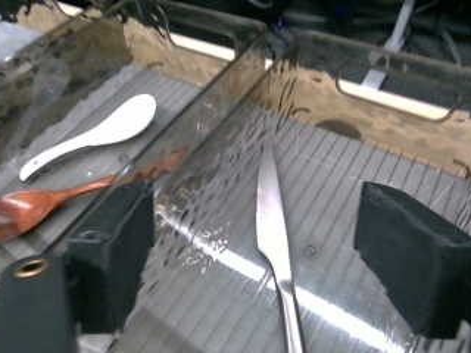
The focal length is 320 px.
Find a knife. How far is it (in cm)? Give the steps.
Pixel: (271, 219)
Endpoints: (261, 252), (288, 248)
Size in the image = sqrt((288 - 261)^2 + (252 - 248)^2) = 27 px
Physical size ≈ 1.9 cm
Distance from the camera = focal length * physical size / size in the image = 320 * 1.9 / 27 = 22.5 cm
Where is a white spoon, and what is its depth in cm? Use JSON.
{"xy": [94, 136], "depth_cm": 28.9}
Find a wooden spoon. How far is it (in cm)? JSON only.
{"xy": [22, 209], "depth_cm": 24.4}
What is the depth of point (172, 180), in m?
0.184
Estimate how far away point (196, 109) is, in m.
0.214
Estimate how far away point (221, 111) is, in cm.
24.3
